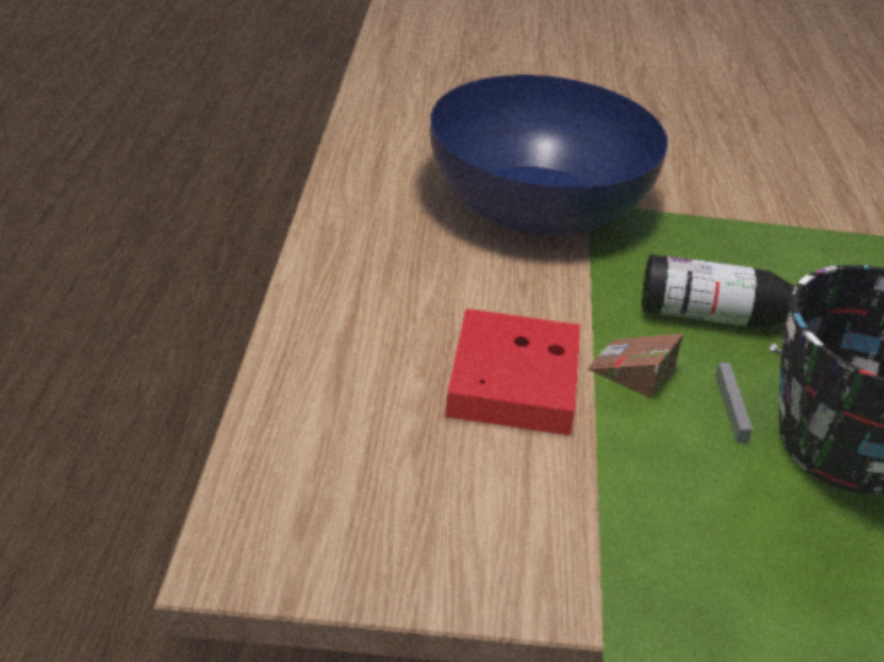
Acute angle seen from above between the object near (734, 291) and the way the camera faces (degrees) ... 85
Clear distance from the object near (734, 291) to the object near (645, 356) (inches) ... 1.6
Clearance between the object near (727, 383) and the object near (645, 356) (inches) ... 1.4
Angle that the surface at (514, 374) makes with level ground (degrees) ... 0
